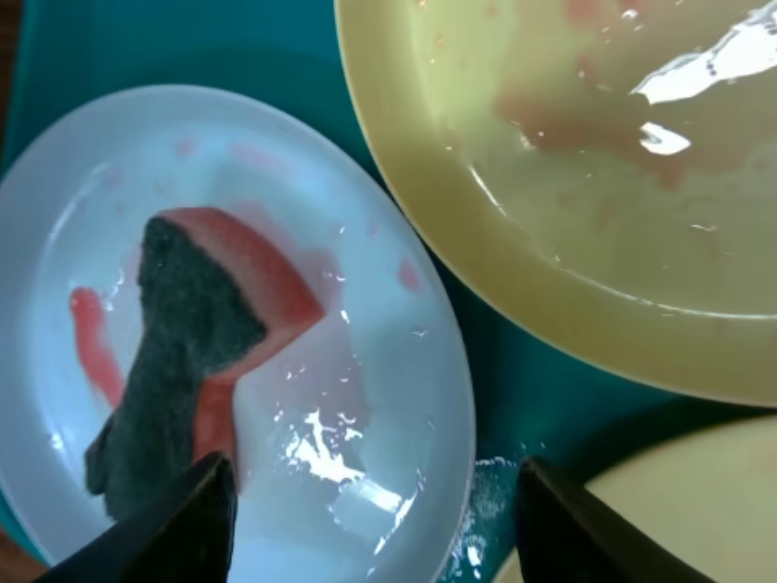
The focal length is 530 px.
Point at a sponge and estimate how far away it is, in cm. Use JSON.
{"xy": [227, 302], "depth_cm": 13.8}
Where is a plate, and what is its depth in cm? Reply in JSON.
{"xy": [353, 407], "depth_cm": 16.4}
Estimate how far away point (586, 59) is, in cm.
12.5
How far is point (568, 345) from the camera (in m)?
0.120
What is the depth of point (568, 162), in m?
0.131
